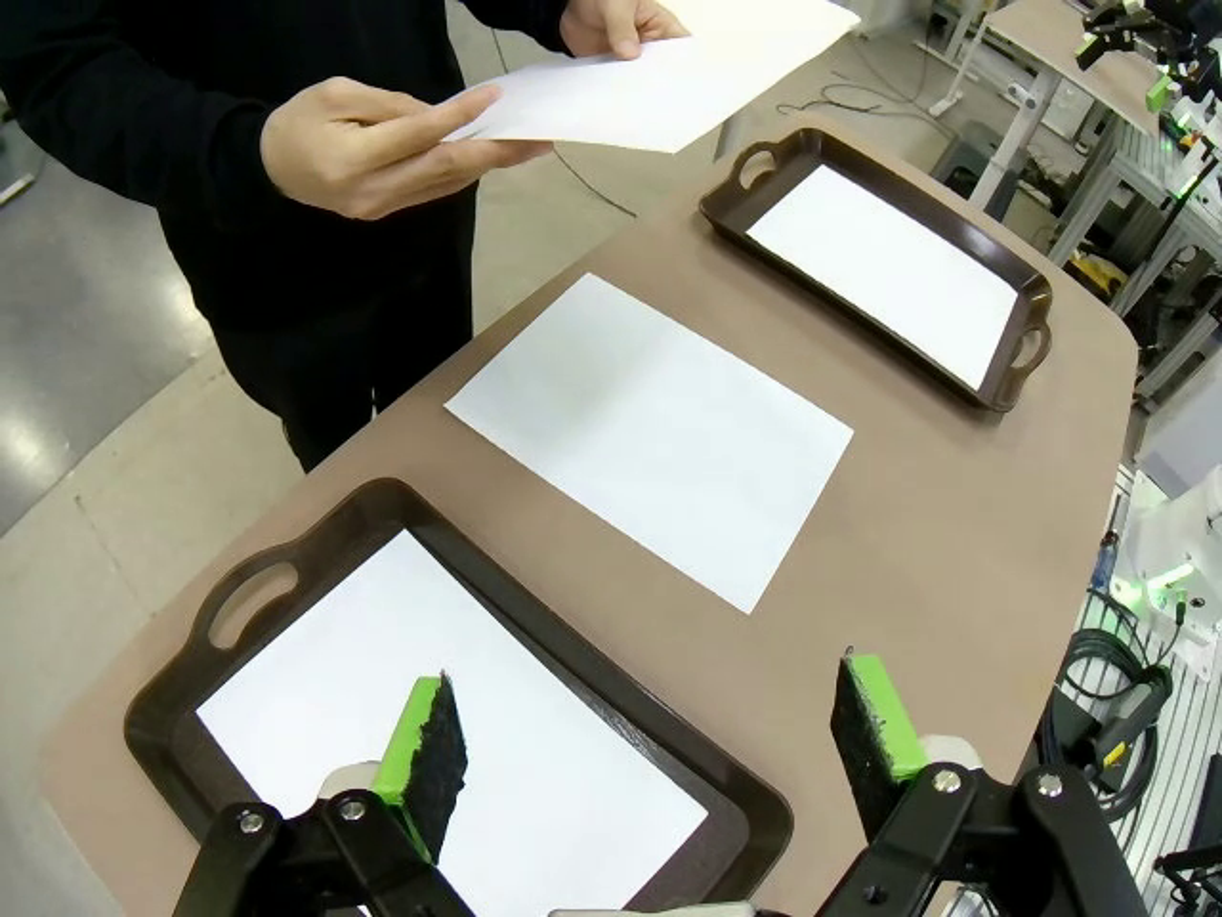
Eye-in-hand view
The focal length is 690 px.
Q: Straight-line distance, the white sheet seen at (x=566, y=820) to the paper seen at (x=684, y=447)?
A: roughly 30.8 centimeters
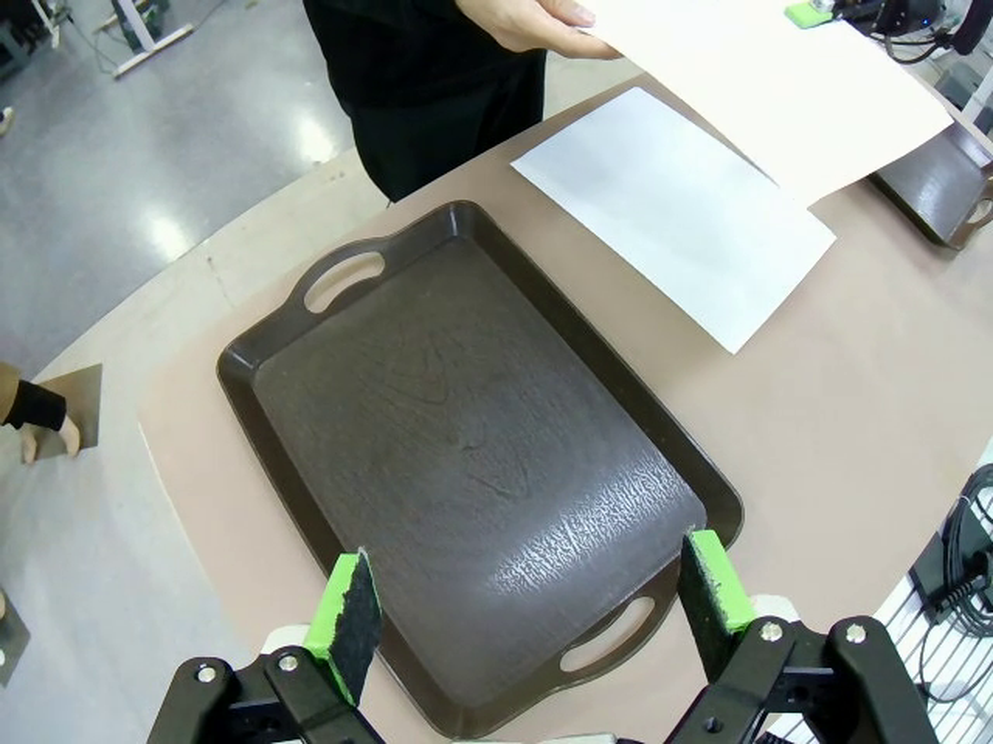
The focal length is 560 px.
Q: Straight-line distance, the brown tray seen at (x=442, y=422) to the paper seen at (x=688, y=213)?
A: roughly 32.6 centimeters
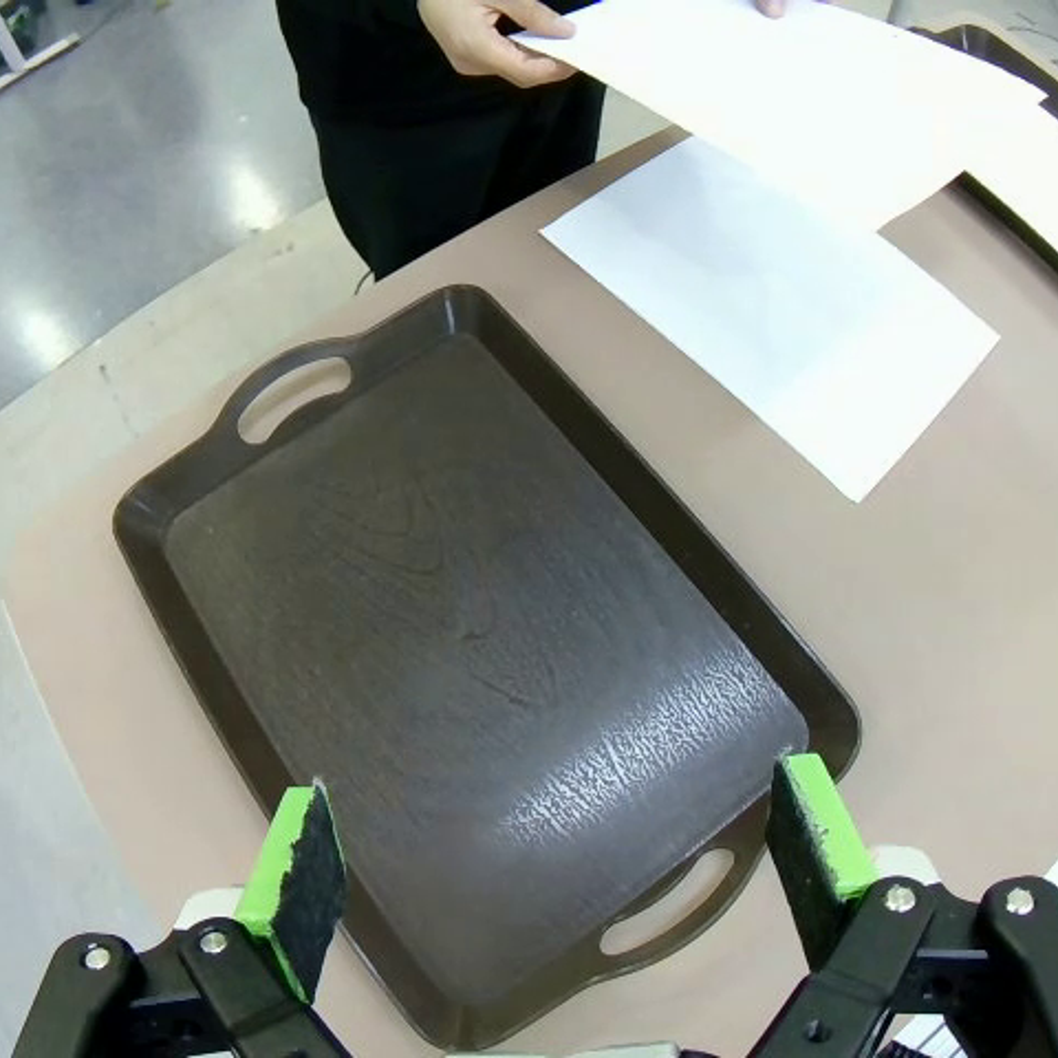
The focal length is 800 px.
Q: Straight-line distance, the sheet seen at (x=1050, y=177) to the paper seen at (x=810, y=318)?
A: roughly 36.4 centimeters
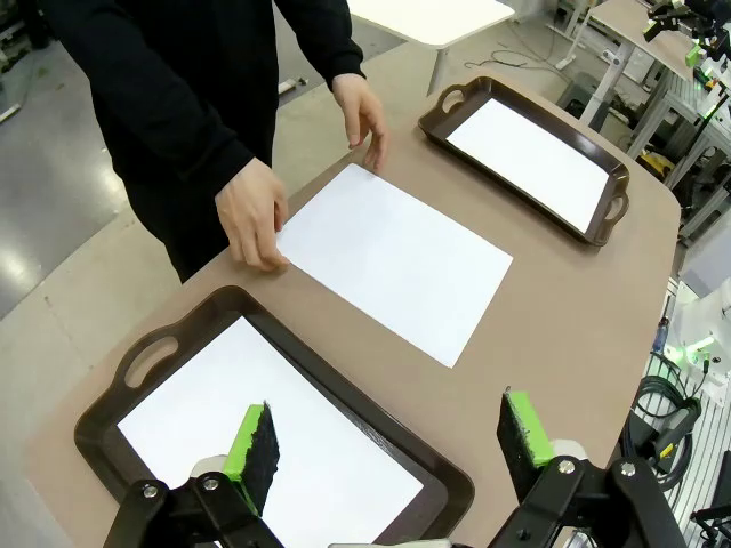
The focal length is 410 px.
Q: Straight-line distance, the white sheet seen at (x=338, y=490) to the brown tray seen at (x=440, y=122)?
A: roughly 63.6 centimeters
